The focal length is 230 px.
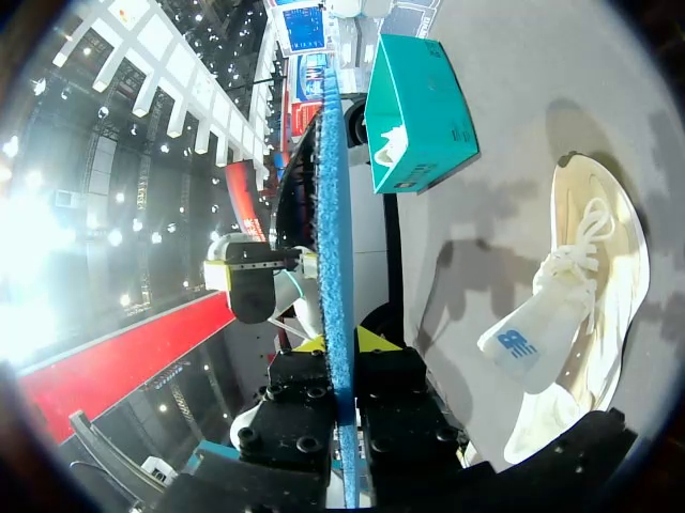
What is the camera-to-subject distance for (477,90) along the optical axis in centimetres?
27.6

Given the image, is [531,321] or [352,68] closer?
[531,321]

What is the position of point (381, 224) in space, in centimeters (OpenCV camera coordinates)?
(40.2, -25.2, 265.2)

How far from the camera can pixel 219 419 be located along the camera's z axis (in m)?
4.631

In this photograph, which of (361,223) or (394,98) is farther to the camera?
(361,223)

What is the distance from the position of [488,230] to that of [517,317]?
272mm

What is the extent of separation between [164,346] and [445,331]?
19.223 feet

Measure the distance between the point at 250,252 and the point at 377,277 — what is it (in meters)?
2.447

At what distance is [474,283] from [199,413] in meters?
7.350

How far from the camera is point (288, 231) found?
273.8 centimetres

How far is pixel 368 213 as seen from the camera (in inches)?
103.70

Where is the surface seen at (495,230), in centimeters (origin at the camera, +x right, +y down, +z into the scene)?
(24.5, -2.6, 31.9)

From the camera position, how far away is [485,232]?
350 millimetres

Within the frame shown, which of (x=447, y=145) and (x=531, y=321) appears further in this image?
(x=447, y=145)

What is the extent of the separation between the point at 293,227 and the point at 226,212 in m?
4.727

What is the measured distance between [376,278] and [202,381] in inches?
232.15

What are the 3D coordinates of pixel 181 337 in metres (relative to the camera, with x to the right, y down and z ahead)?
(-4.070, 2.235, 4.143)

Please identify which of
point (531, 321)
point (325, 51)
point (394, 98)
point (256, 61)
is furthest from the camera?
point (256, 61)

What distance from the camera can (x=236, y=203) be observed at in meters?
6.012

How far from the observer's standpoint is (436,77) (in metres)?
0.321

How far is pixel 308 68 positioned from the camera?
5636 mm

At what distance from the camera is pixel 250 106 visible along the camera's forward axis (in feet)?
21.466

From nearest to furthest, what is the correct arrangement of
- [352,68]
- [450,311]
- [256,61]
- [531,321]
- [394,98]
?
1. [531,321]
2. [450,311]
3. [394,98]
4. [352,68]
5. [256,61]
